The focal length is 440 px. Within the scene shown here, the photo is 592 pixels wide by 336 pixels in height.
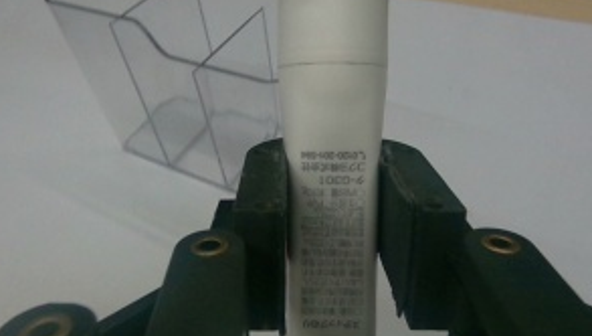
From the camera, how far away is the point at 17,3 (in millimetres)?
430

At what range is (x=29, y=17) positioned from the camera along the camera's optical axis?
1.337ft

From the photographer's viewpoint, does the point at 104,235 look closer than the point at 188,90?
No

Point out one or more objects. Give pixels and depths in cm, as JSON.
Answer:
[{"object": "white tube", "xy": [330, 160], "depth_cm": 7.8}]

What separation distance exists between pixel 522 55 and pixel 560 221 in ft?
0.465

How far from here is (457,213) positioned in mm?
67

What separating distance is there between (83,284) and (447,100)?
234 millimetres

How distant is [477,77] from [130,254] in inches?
9.52

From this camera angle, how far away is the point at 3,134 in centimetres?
29.3

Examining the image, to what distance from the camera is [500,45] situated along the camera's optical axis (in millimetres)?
316

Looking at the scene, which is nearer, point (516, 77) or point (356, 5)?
point (356, 5)

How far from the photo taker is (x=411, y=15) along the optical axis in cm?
35.5

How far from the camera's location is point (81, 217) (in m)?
0.240

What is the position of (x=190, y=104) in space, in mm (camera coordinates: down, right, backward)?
(-29, -48, -199)

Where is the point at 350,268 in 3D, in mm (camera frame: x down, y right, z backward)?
(18, 10, -82)

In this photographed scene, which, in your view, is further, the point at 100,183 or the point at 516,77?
the point at 516,77

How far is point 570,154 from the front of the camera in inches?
9.59

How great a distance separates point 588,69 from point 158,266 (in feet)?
0.969
